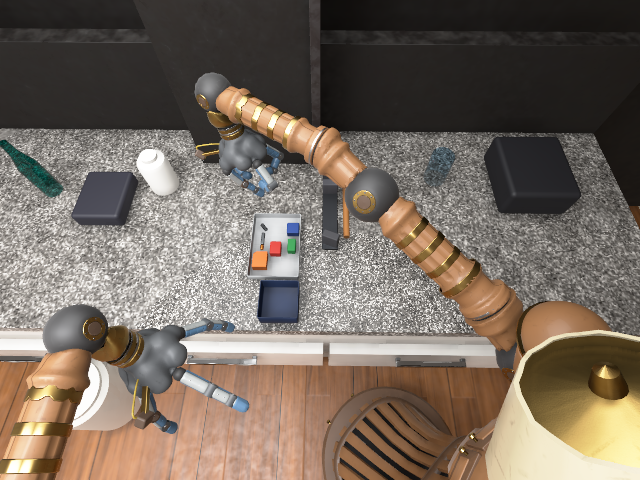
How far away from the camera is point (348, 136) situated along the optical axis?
1.595 meters

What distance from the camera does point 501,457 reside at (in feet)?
1.040

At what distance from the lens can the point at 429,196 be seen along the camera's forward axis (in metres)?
1.438

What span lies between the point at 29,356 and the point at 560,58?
254.2 centimetres

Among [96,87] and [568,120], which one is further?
[568,120]

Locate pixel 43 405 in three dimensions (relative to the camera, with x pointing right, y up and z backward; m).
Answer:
(-0.356, -0.213, -0.462)

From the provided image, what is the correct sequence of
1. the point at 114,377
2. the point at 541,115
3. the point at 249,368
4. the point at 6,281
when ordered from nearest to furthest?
the point at 6,281 → the point at 541,115 → the point at 114,377 → the point at 249,368

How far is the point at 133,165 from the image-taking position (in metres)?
1.517

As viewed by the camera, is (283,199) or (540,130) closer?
(283,199)

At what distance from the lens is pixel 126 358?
581 millimetres

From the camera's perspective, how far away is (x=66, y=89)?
4.696 ft

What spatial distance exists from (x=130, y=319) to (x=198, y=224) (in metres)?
0.407

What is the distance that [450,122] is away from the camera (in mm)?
1556

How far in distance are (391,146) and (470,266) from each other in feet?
3.277

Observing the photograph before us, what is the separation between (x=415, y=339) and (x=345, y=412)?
46.4cm

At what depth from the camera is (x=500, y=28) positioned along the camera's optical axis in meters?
1.436

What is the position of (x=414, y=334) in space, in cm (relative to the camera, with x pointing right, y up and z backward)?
(31.6, -31.6, -119.7)

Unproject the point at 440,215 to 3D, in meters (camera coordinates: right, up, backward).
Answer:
(0.469, 0.095, -1.394)

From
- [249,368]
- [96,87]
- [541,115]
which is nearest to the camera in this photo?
[96,87]

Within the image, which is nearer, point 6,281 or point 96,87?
point 6,281

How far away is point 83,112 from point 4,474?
4.999 ft

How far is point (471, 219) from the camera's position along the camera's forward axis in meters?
1.385

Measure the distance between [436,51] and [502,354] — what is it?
1062 mm
